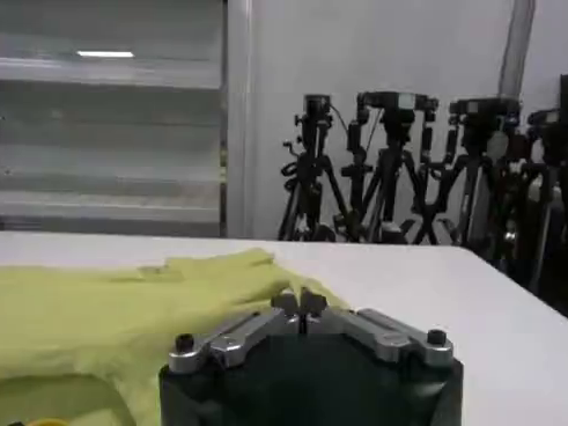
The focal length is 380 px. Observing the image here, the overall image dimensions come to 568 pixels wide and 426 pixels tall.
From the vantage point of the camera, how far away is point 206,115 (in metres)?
1.389

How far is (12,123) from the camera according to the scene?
1.376 meters

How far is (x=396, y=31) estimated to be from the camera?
1521 millimetres

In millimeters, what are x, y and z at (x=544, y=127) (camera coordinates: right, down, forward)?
(850, -277, 1233)

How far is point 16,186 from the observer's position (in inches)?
48.99

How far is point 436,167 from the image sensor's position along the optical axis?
1.340 meters

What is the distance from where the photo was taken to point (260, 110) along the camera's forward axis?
154.2 cm

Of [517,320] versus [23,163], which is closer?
[517,320]

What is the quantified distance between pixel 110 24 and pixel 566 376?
155.5 cm

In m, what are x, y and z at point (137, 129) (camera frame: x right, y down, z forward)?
(-0.531, -0.302, 1.393)

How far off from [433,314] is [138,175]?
4.105 ft

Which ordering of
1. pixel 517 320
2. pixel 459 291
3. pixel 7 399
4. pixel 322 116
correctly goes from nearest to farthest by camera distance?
pixel 7 399, pixel 517 320, pixel 459 291, pixel 322 116

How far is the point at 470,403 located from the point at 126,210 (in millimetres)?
979

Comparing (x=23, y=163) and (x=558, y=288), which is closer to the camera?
(x=558, y=288)

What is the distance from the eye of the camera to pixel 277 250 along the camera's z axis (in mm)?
614

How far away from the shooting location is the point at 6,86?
1.348 metres

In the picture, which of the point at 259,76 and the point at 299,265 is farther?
the point at 259,76

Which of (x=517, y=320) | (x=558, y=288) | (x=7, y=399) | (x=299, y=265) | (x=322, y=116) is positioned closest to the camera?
(x=7, y=399)

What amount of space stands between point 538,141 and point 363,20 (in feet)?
2.619

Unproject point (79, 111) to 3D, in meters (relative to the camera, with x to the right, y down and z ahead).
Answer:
(-0.731, -0.360, 1.374)

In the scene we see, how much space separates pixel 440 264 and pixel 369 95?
70.4 cm

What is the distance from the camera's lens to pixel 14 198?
1.115 meters

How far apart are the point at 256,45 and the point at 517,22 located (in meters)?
1.055
